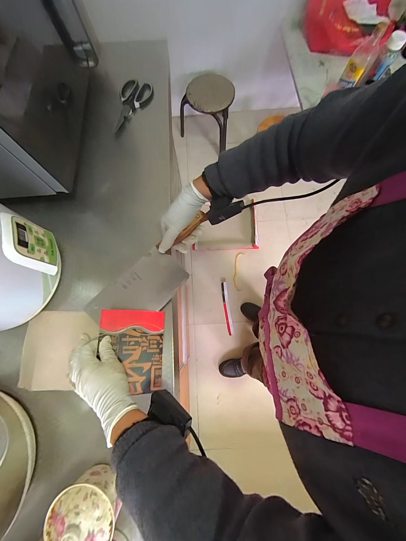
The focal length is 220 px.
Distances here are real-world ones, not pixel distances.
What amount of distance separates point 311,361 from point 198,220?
350mm

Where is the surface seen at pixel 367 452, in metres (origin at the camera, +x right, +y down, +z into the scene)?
(0.105, 0.116, 0.140)

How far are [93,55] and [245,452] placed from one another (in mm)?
1542

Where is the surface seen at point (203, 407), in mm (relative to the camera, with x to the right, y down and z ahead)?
(4, 687, 1103)

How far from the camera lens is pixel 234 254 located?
1.29m

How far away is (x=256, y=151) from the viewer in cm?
34.0

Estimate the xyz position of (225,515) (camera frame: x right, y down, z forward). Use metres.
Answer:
(0.020, 0.216, 0.194)

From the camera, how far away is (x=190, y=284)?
1235 mm

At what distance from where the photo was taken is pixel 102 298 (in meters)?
0.44

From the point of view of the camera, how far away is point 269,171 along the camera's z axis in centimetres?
35.0

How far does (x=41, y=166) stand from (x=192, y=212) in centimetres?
28.5

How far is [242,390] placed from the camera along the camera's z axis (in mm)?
1141

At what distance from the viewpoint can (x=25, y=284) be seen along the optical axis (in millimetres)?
392

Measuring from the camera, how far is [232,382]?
114.8 cm

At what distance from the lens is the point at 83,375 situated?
33.7cm

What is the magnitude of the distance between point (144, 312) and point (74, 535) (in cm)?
31.0

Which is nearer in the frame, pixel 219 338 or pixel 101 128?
pixel 101 128

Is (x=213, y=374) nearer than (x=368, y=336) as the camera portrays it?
No

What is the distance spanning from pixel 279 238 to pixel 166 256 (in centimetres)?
97.4

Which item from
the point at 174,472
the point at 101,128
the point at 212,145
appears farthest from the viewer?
the point at 212,145

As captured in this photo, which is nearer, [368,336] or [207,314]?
[368,336]

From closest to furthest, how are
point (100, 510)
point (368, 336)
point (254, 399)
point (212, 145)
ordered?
point (368, 336)
point (100, 510)
point (254, 399)
point (212, 145)

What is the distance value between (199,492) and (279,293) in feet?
0.68
